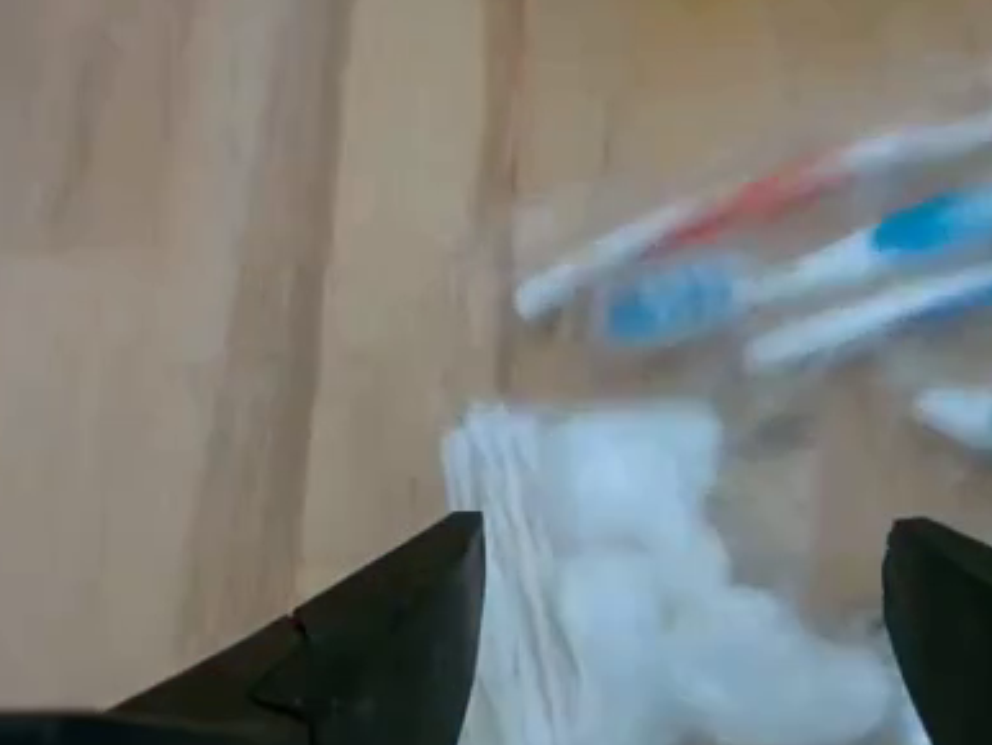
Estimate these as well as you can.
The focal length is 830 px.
**Question:** If the image were rotated by two quarter turns, would the brushes at (x=980, y=204) sit on the right or left?
**Answer:** left

**Question:** To nudge the brushes at (x=980, y=204) with the gripper, which way should the gripper head, right or left, from the camera's view?
**Answer:** right

